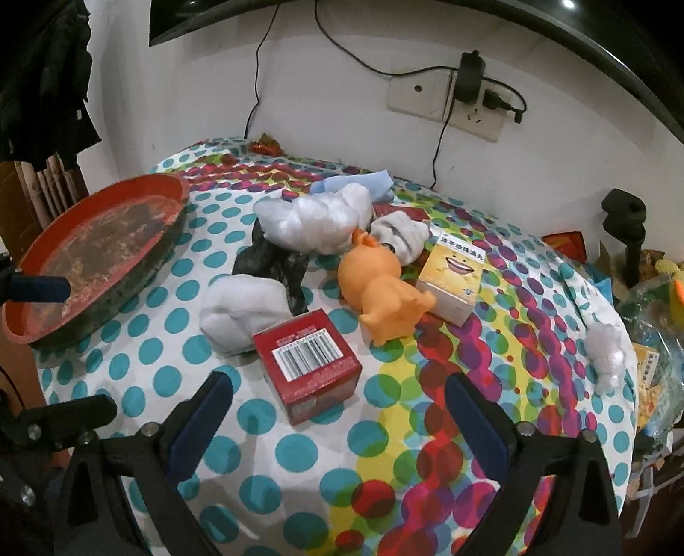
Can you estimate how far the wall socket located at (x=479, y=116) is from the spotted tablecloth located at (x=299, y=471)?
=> about 0.435 meters
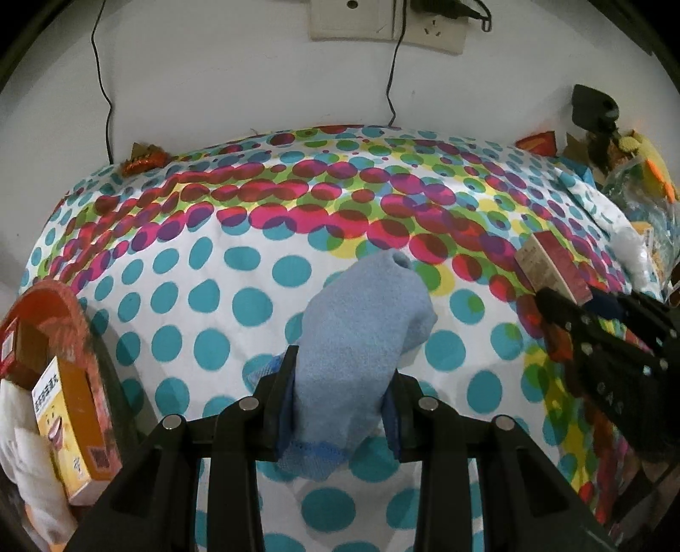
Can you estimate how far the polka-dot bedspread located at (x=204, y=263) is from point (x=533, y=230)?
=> about 0.274 meters
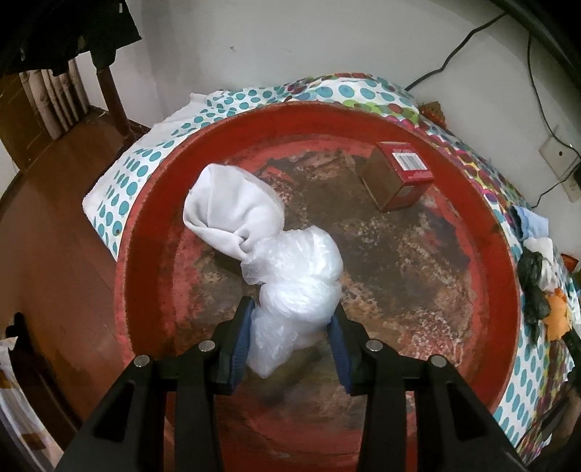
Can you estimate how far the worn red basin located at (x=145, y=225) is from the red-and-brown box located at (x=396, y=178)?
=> about 0.180 meters
